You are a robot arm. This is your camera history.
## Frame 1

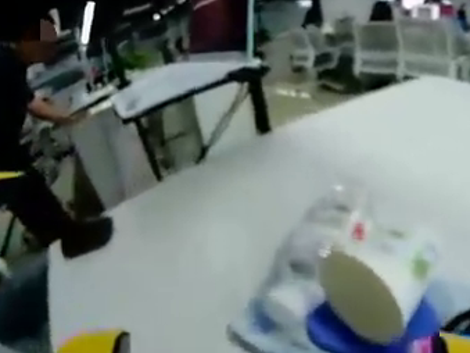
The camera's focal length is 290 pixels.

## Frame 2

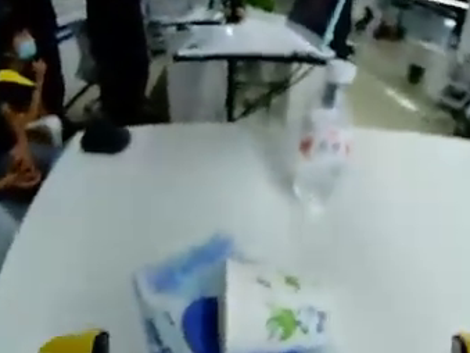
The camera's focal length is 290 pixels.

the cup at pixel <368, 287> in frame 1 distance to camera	16.0 centimeters.
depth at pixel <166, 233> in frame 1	37.5 centimeters.
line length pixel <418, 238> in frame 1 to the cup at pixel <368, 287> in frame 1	5.6 centimeters.
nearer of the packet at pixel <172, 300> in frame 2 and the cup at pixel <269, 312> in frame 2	The cup.
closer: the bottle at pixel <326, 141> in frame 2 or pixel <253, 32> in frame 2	The bottle at pixel <326, 141> in frame 2.
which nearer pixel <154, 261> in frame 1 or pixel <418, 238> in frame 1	Pixel <418, 238> in frame 1.
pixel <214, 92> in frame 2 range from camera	174.9 centimeters.
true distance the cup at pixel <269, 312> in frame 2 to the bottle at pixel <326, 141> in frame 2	20.0 centimeters.
